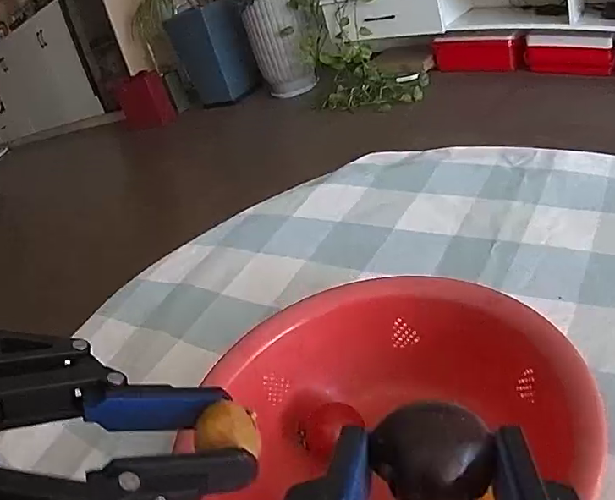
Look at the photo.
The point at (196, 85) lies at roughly 2.7 m from the camera.
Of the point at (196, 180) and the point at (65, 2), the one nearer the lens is the point at (196, 180).
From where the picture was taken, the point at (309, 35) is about 2.2 m away.
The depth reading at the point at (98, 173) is 2.6 m.
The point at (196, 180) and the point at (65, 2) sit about 2.1 m from each other.
